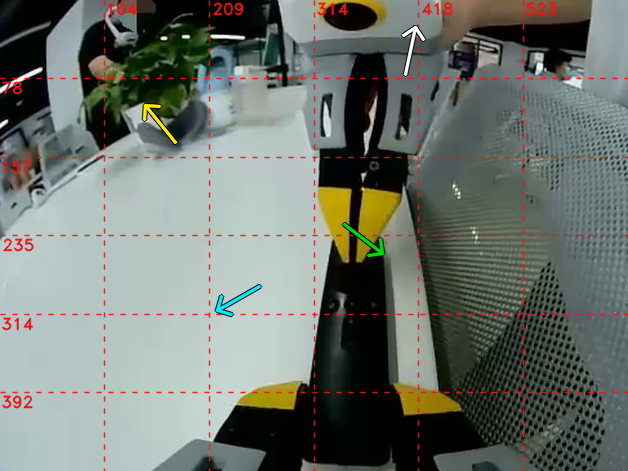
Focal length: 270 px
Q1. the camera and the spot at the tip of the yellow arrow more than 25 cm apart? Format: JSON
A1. {"answer": true}

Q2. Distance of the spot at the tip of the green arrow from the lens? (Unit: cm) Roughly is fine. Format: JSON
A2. {"answer_cm": 17}

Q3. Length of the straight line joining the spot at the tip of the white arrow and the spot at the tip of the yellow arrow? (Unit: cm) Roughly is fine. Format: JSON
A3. {"answer_cm": 65}

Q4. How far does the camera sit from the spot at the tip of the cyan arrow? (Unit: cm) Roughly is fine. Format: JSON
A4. {"answer_cm": 17}

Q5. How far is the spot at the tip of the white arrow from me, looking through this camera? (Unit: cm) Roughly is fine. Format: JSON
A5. {"answer_cm": 9}

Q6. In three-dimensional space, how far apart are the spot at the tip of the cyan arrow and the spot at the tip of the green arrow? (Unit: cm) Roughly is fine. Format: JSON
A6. {"answer_cm": 12}

